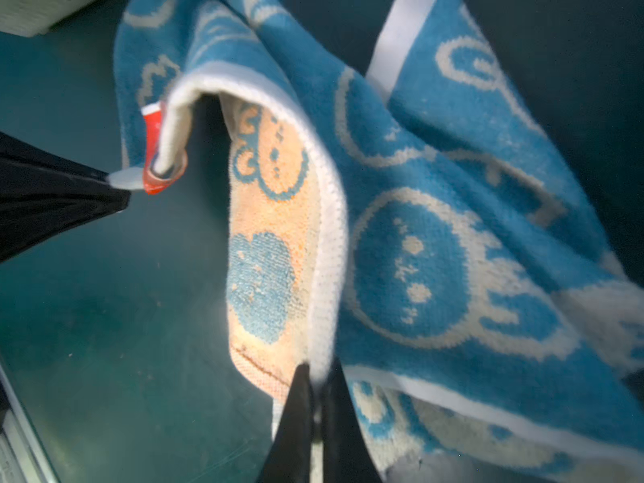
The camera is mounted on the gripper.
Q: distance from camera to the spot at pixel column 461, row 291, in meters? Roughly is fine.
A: about 0.10 m
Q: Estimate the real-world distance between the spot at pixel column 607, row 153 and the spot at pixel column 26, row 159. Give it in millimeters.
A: about 204 mm
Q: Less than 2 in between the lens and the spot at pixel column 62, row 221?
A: no
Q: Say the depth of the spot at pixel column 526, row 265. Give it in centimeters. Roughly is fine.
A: about 10 cm
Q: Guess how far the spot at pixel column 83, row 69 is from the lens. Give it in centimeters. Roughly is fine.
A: about 21 cm
